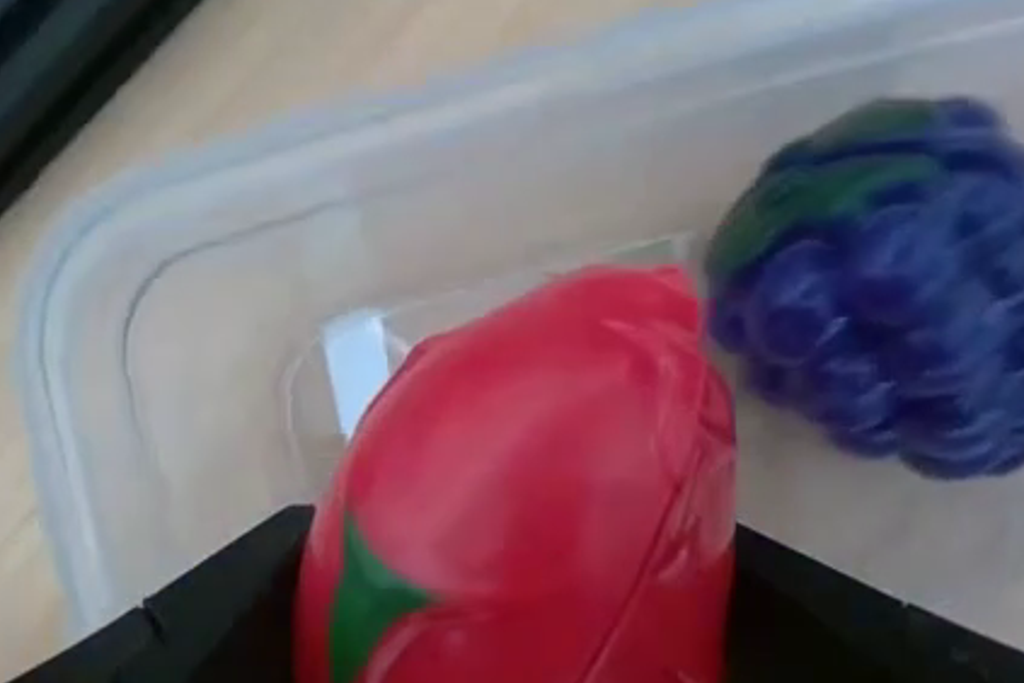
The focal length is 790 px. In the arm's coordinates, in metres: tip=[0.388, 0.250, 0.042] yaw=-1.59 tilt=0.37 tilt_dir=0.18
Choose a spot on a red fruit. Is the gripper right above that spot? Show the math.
Red fruit: at (516, 551)
Where the gripper would land: (504, 548)
Offset right in the picture ≈ 0.001 m
Offset up in the picture ≈ 0.006 m
Picture right, in the arm's axes = (cos(yaw), sin(yaw)) = (cos(-1.59), sin(-1.59)) = (-0.019, -1.000)
Picture up, in the arm's axes = (-sin(yaw), cos(yaw)) = (1.000, -0.019)
Move = offset right × picture right + offset up × picture up = 0.001 × (-0.019, -1.000) + 0.006 × (1.000, -0.019) = (0.006, -0.001) m
Goal = tip + move = (0.388, 0.250) + (0.006, -0.001) = (0.394, 0.249) m
Length of the move = √(0.006² + (-0.001)²) = 0.006 m
Lined up (within 0.02 m)? 0.006 < 0.02, so yes
